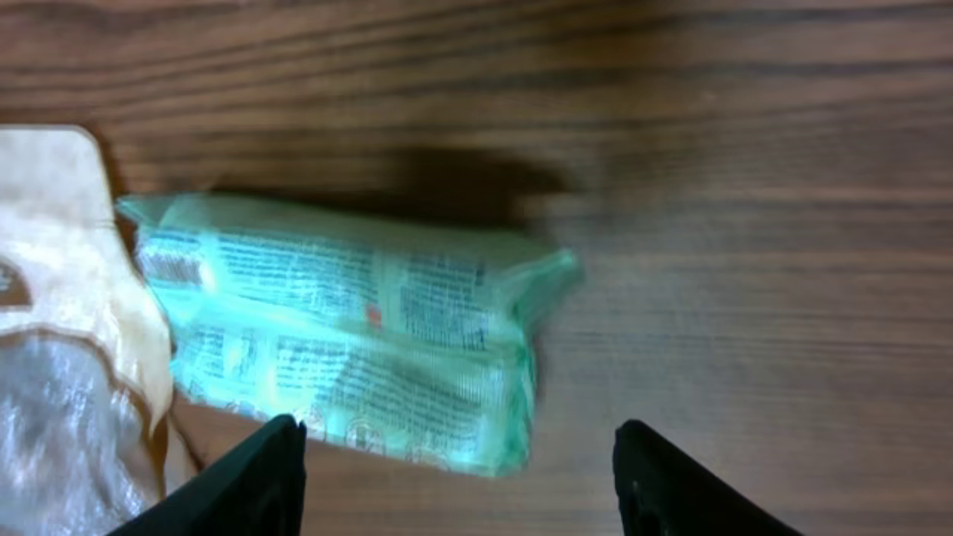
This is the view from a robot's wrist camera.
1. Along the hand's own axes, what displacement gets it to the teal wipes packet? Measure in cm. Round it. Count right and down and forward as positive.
(-3, -1, 3)
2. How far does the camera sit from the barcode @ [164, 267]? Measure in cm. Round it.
13
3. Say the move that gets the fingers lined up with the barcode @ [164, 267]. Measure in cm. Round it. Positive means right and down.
(-8, -2)
